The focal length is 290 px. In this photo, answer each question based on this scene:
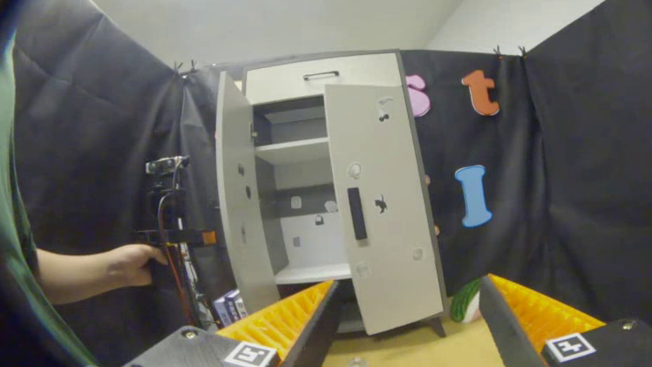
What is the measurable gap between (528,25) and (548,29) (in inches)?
7.70

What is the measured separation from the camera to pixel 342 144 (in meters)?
0.793

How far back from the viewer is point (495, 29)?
1.438 metres

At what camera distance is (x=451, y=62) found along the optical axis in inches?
46.60

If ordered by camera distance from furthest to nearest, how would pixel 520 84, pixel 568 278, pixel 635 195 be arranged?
pixel 520 84
pixel 568 278
pixel 635 195

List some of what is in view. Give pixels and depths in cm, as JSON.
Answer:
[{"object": "grey cabinet", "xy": [318, 80], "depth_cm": 83.1}]

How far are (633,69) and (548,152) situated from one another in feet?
2.193

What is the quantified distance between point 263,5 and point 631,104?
2.651 m

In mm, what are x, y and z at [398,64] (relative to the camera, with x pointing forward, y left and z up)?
(822, -222, 448)

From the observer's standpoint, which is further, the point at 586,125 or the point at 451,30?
the point at 451,30

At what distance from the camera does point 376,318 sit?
730 mm

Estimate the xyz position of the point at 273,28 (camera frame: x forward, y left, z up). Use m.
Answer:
(2.281, 0.613, 1.630)

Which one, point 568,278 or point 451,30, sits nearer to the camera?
point 568,278

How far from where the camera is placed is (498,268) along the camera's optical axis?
1057mm

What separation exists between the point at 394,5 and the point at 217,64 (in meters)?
1.822

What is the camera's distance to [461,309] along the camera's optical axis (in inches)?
32.41

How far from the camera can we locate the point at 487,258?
42.07 inches

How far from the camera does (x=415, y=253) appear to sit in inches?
29.30
